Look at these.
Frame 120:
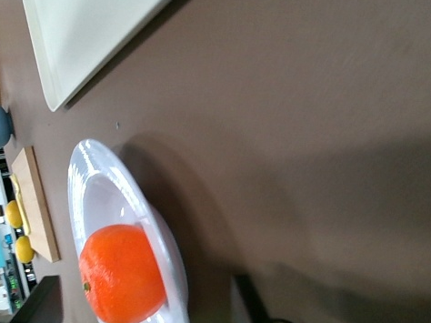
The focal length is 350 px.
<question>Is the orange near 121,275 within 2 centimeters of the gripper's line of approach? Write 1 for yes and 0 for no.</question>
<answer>0</answer>
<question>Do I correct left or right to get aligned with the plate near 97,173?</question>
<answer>left</answer>
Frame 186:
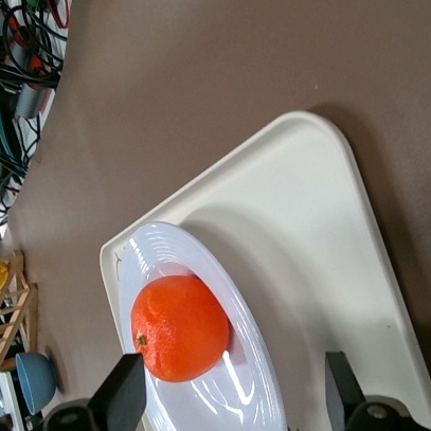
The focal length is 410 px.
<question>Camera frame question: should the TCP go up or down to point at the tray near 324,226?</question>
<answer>up</answer>
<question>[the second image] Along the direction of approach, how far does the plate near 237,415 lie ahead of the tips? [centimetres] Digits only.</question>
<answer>12.7</answer>
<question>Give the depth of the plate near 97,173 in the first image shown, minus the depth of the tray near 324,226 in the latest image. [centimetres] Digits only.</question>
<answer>7.0</answer>
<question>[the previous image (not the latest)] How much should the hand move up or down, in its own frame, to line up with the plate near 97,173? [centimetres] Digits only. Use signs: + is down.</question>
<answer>-3.1</answer>
